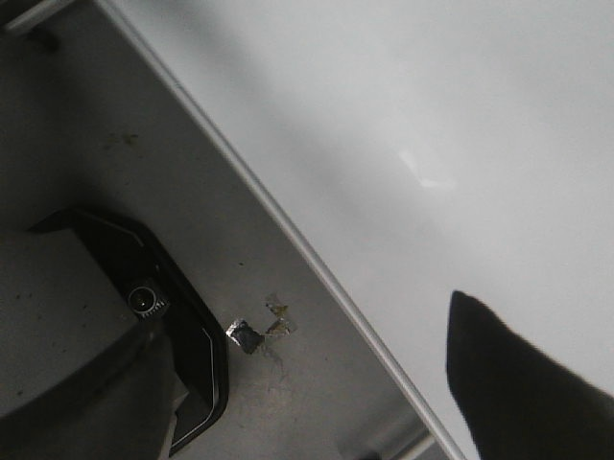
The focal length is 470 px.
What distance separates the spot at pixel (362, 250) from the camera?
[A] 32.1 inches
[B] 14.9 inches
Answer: B
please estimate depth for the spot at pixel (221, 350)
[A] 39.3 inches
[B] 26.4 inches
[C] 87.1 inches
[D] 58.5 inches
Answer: A
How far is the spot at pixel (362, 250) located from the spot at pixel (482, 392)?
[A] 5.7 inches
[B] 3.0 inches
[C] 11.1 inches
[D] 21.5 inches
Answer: C
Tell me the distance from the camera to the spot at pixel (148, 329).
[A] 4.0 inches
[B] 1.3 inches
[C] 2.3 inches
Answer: A
